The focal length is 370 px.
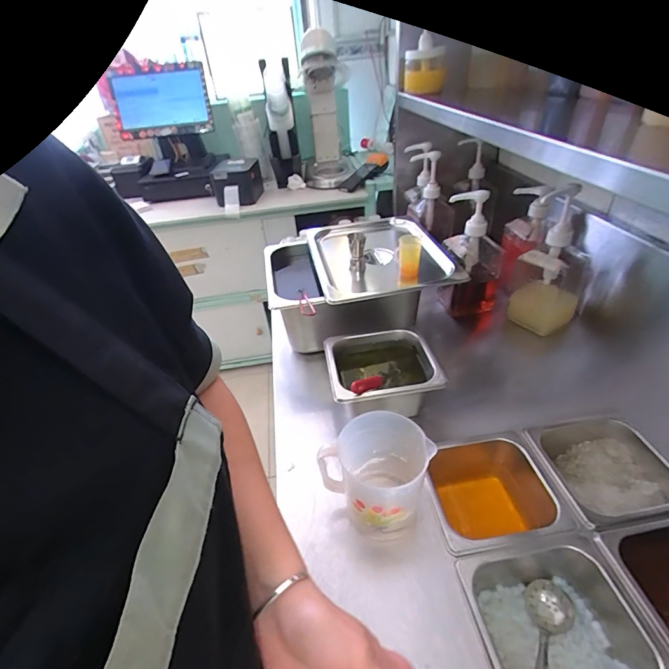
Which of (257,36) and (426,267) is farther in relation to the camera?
(257,36)

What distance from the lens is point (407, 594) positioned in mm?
439

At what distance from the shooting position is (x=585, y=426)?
60.3 centimetres

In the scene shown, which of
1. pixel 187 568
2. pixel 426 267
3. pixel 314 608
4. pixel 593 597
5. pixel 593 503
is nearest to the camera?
pixel 187 568

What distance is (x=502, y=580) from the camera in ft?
1.59

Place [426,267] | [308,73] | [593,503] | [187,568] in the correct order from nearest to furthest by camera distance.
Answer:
[187,568] → [593,503] → [426,267] → [308,73]

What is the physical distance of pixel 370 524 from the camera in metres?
0.46

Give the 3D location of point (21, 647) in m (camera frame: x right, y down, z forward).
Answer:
(-0.095, 0.095, 0.113)

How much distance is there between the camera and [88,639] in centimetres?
12.5

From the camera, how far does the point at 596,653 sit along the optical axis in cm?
42.6

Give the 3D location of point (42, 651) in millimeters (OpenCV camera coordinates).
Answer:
(-91, 99, 116)

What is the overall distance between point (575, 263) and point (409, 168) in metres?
0.51

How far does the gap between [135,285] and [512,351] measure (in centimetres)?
79.4

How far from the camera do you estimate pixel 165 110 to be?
1360mm

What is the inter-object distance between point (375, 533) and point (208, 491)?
0.36 meters

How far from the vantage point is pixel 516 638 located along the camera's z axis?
44.6 centimetres

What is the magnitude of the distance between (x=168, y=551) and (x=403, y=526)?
0.40 m

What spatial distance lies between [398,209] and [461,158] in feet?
0.67

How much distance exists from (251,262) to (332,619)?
1.33m

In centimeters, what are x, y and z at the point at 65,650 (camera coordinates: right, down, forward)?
(-8.7, 10.2, 12.0)

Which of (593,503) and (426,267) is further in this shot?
(426,267)

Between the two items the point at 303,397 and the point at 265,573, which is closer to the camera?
the point at 265,573

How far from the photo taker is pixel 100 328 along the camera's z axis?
0.17m
